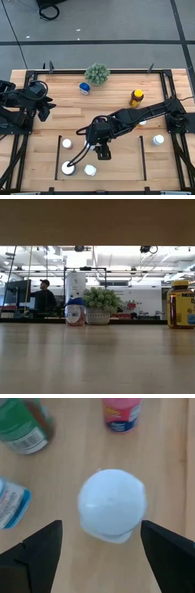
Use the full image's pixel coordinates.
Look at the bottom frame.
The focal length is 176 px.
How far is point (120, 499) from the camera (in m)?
0.093
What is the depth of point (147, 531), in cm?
9.6
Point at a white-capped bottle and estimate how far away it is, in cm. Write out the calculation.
Location: (112, 504)
Edges: (82, 486), (139, 522)
Span in pixels = √((139 − 82)² + (522 − 486)²) = 67 px
Real span ≈ 3.7 cm
Distance from the camera = focal length × real span ÷ span in pixels = 176 × 3.7 ÷ 67 = 9.7 cm
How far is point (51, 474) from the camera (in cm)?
19.9
